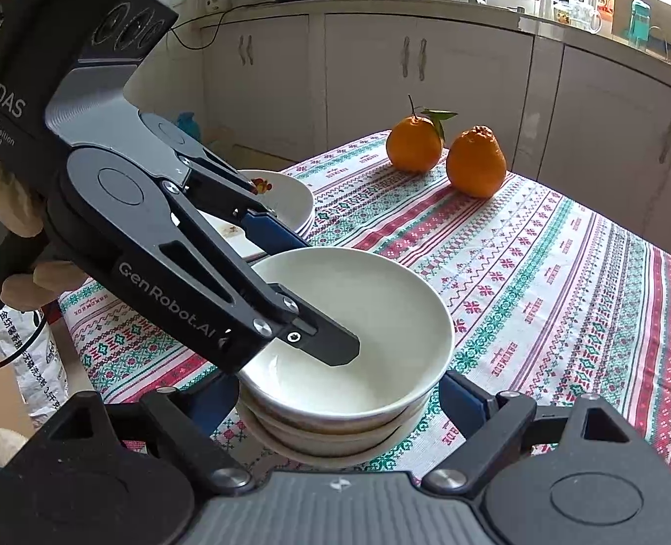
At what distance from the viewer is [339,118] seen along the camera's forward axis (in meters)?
1.33

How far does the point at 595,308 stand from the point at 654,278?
5.85 inches

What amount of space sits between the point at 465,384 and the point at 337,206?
13.36 inches

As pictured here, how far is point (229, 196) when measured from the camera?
18.2 centimetres

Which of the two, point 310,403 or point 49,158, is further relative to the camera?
point 310,403

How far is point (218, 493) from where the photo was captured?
0.05m

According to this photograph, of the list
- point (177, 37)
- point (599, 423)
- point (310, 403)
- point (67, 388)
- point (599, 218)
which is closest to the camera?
point (599, 423)

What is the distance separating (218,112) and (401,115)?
43.74 inches

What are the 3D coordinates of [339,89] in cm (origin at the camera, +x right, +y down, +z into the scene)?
(1.4, -68.2, 125.1)

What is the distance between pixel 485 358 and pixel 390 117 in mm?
1106

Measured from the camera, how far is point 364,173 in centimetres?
50.1

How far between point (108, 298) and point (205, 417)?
28.0 centimetres

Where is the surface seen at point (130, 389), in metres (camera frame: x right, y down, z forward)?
(-0.154, 0.086, 0.236)

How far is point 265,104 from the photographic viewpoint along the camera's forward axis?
153.4cm

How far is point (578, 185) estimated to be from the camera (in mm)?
873

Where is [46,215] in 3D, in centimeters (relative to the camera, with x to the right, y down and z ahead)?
(-8.3, -1.7, 8.0)

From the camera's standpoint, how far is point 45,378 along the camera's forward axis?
0.69 meters

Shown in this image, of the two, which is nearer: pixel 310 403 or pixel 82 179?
pixel 82 179

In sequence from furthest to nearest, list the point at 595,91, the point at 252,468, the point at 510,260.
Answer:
the point at 595,91 > the point at 510,260 > the point at 252,468

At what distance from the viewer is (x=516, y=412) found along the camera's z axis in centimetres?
8.0

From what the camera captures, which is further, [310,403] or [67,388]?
[67,388]

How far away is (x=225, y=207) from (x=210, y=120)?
1.95 metres

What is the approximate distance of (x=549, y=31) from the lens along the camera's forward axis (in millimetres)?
680
